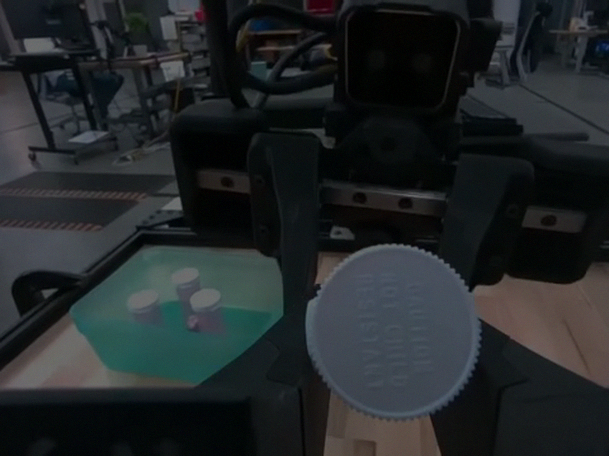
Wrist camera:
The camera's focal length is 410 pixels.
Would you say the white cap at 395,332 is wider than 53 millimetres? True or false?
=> False
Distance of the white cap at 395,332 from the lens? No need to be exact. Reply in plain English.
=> Estimated at 63 millimetres.
